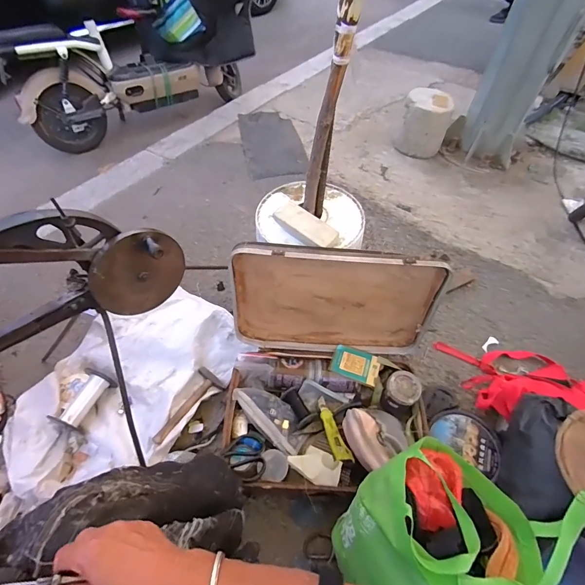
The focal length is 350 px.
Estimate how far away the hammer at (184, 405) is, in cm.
92.0
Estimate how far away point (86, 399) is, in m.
0.871
